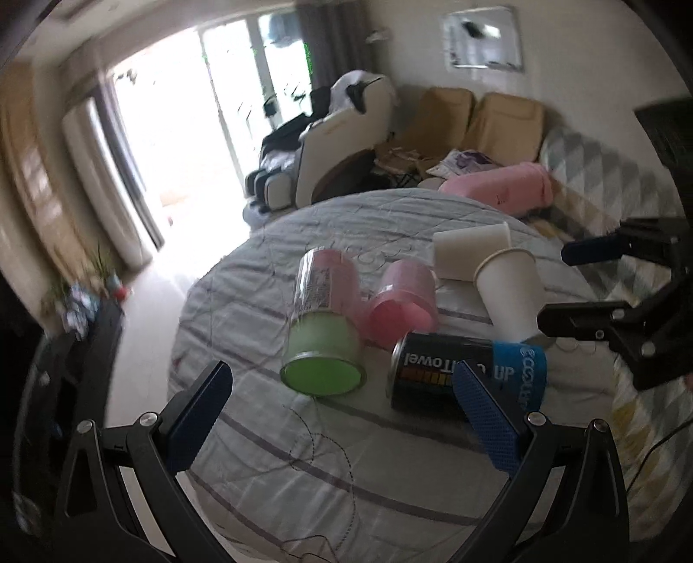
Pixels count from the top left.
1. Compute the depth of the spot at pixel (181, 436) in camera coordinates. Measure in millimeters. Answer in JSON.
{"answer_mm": 62}
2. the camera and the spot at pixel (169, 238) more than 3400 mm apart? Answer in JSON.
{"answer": false}
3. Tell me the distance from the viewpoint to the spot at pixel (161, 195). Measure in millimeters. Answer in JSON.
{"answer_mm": 2612}
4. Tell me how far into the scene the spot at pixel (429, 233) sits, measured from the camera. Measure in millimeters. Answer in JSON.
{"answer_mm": 366}
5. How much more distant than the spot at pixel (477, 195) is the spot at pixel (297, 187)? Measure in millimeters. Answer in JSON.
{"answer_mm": 798}
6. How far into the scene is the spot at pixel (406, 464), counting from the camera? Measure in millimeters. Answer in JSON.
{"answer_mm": 159}
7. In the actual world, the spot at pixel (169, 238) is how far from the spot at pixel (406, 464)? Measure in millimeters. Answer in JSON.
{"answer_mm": 2847}
